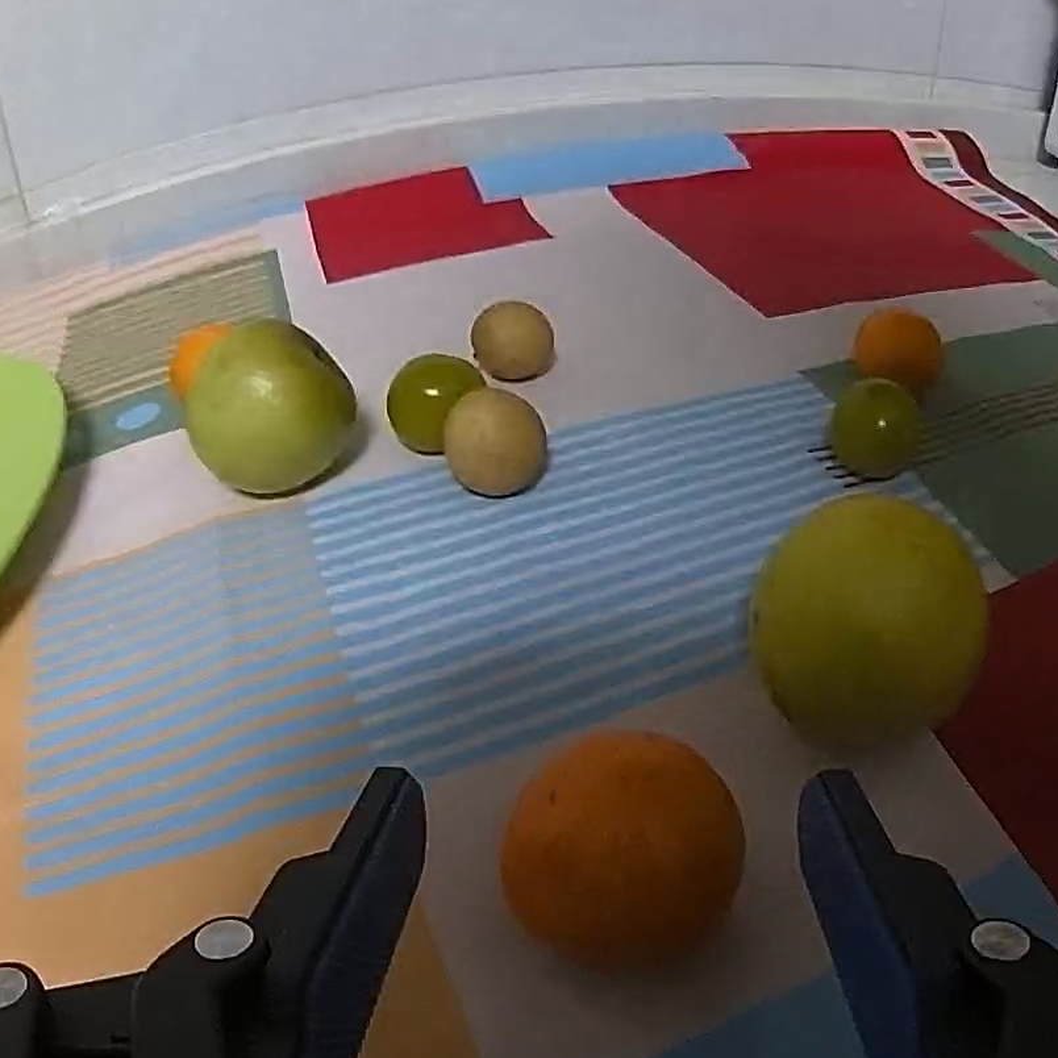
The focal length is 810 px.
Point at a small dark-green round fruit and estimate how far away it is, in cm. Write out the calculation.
Pixel: (427, 387)
Opposite edges: (401, 439), (455, 355)
Size in the image = √((455 - 401)² + (439 - 355)²) = 100 px
Physical size ≈ 2.9 cm
Depth = focal length · physical size / size in the image = 810 · 2.9 / 100 = 23.5 cm
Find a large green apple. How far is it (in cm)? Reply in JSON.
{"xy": [274, 411], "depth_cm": 19.5}
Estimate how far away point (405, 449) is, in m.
0.234
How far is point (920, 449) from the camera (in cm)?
24.2
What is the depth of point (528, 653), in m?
0.183
